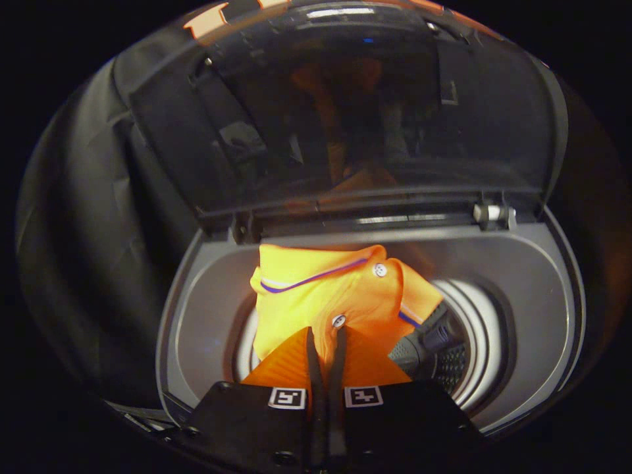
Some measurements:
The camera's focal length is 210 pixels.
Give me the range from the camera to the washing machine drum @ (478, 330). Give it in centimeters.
Approx. 14.3 cm
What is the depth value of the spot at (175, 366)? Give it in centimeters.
Approx. 10.7 cm
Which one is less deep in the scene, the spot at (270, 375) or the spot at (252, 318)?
The spot at (270, 375)
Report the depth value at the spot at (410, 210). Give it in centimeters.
Approx. 15.4 cm
